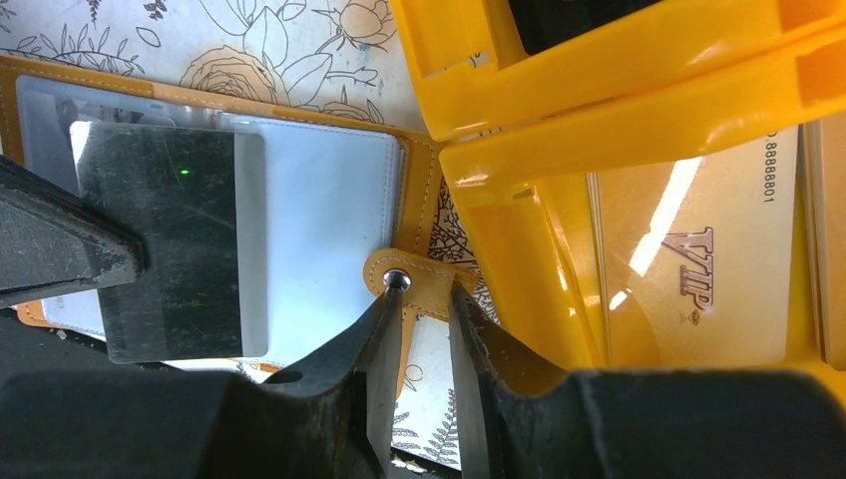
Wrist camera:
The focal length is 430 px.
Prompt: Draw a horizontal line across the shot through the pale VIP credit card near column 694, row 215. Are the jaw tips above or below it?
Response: below

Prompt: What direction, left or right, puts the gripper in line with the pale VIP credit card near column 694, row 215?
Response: right

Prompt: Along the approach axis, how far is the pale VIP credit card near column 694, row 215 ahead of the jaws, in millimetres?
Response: 9 mm

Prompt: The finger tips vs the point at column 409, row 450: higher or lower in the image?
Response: higher

